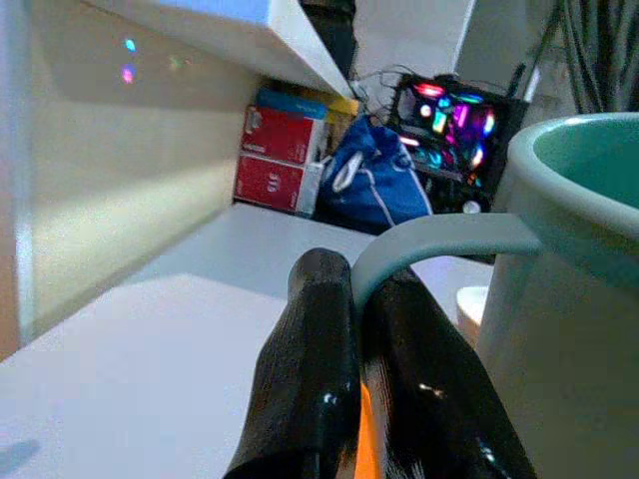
1. Point to a mug, then give the depth in inches.
column 570, row 259, 3 in
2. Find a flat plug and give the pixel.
No flat plug in this image
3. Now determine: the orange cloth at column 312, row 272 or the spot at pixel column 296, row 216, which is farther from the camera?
Not in frame
4. Quick one: depth of the spot at pixel column 637, row 130? A rough figure will do.
4 in
